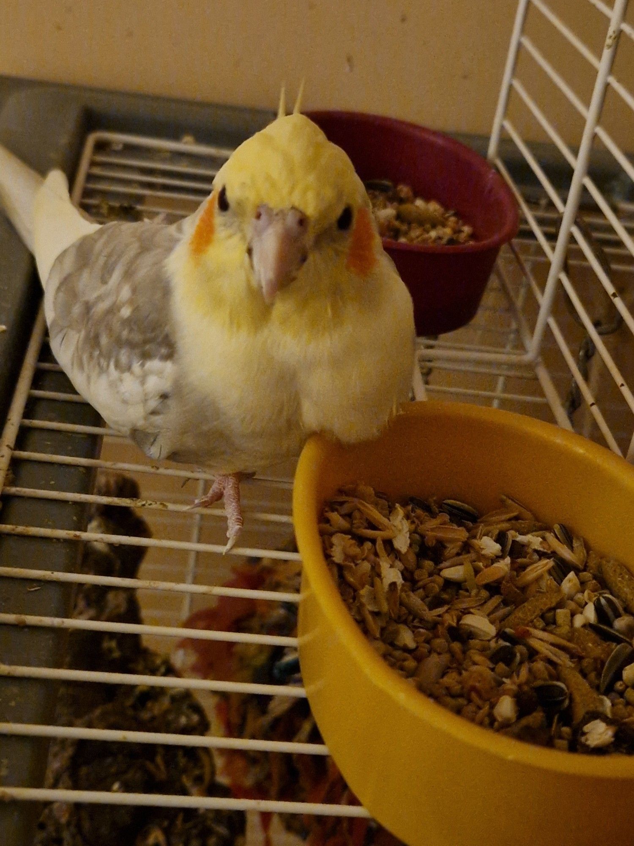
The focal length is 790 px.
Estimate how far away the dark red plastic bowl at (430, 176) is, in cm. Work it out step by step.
Edges: (344, 111), (454, 330)
True size ≈ 8.1 cm
Size in pixels = √((454 − 344)² + (330 − 111)²) = 245 px
Distance from the camera = focal length × true size / size in pixels = 790 × 8.1 / 245 = 26.1 cm
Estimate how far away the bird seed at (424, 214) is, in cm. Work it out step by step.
Edges: (372, 207), (472, 229)
True size ≈ 3.5 cm
Size in pixels = √((472 − 372)² + (229 − 207)²) = 102 px
Distance from the camera = focal length × true size / size in pixels = 790 × 3.5 / 102 = 27.1 cm
